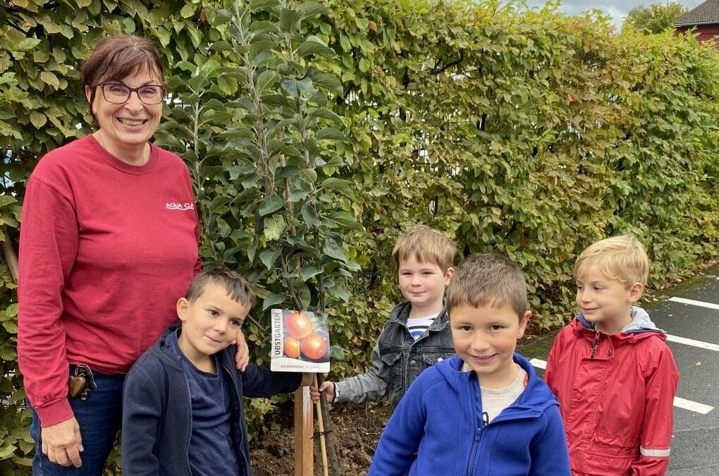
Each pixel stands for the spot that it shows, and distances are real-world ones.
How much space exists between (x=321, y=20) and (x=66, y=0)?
4.95 ft

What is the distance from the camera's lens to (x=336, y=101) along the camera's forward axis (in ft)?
12.6

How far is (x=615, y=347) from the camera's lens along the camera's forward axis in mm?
2344

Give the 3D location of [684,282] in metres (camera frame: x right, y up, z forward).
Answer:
(4.22, -0.58, 8.12)

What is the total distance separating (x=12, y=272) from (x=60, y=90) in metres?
0.75

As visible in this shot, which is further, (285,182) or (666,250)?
(666,250)

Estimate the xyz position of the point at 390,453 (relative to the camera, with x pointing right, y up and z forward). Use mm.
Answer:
(91, -641, 1856)

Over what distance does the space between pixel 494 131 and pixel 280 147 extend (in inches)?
118

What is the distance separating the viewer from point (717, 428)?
168 inches

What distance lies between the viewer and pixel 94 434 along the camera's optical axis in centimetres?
205

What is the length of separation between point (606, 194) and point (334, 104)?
13.1 feet

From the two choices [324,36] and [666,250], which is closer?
[324,36]

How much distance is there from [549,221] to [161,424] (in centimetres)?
423

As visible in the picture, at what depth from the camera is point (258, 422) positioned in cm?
373

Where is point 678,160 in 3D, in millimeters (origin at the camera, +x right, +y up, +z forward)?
(3934, 956, 7703)

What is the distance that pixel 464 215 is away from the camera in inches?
190

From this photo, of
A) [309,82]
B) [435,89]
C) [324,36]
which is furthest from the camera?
[435,89]

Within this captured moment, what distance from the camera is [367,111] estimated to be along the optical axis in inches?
154

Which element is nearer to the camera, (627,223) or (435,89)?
(435,89)

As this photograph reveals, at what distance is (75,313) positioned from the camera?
6.55 ft

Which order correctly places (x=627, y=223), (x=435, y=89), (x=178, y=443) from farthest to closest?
(x=627, y=223)
(x=435, y=89)
(x=178, y=443)

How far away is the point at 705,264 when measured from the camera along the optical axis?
8984mm

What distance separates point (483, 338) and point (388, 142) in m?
2.51
